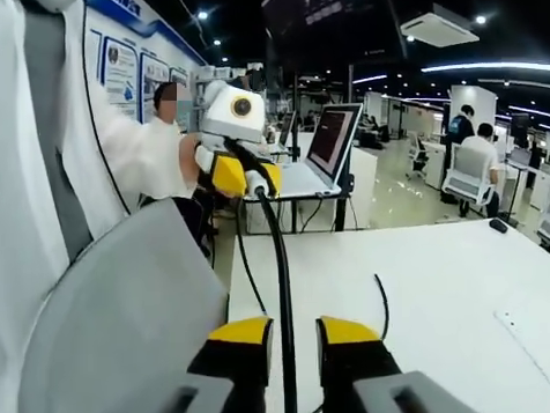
Guess how far the surface at (325, 157) is from the lens.
~74.1 centimeters
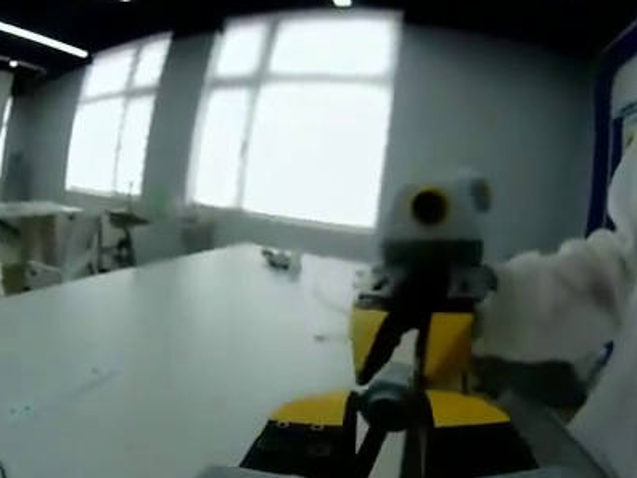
Guess how far the surface at (198, 451) is from the lens.
~42.5 centimeters
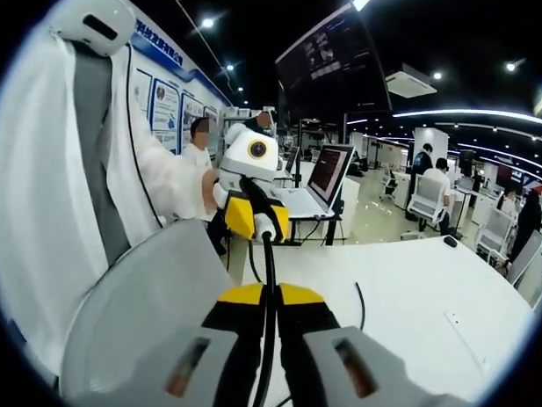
Guess how far the surface at (218, 100) is from the lens.
~324.9 centimeters
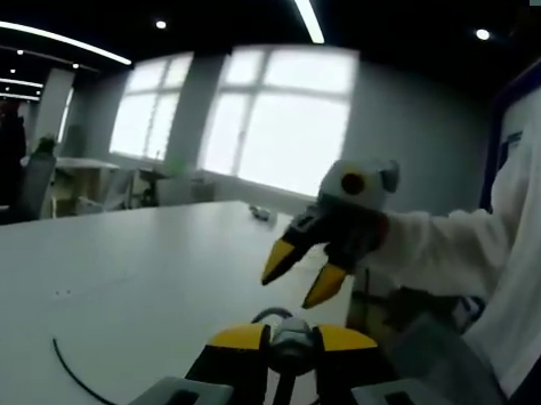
Guess how far the surface at (337, 196) is from the lens.
~26.1 centimeters
